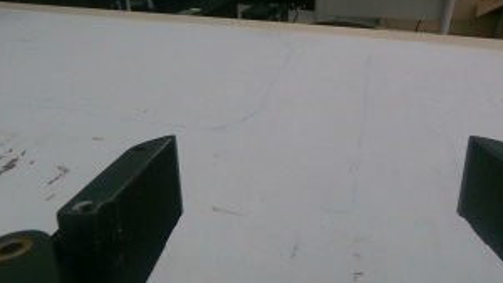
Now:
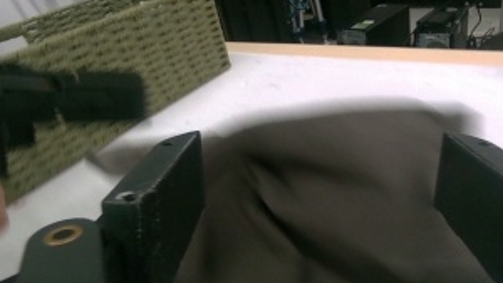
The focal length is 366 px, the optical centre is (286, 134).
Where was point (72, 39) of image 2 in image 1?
out of view
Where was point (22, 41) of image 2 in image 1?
out of view
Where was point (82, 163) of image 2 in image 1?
out of view
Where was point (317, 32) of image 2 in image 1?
hidden
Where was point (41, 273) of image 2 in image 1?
on the gripper
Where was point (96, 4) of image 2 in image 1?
out of view
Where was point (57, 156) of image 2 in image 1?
out of view
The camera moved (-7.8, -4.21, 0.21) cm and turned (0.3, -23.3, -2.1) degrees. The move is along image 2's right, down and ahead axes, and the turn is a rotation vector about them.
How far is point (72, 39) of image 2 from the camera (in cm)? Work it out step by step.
Match in image 1: out of view, so can't triangulate
Depth ≈ 35.4 cm
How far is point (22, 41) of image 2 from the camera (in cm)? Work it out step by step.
Match in image 1: out of view, so can't triangulate
Depth ≈ 54.2 cm
